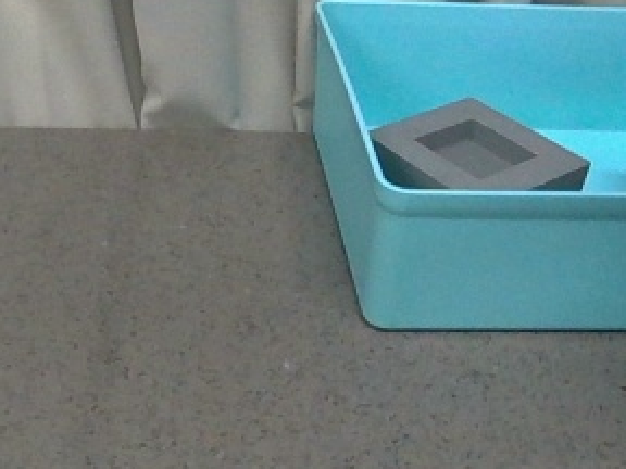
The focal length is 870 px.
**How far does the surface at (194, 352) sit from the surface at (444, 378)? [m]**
0.133

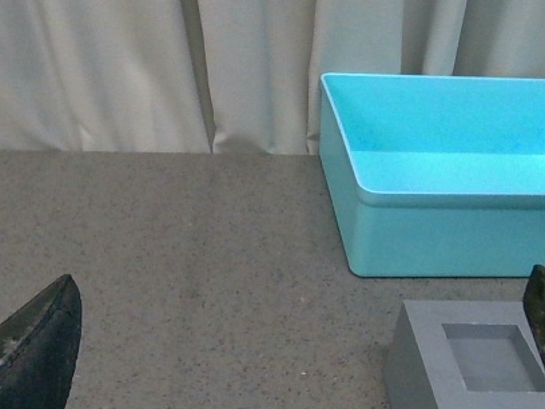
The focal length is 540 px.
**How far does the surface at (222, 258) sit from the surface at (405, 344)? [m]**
0.203

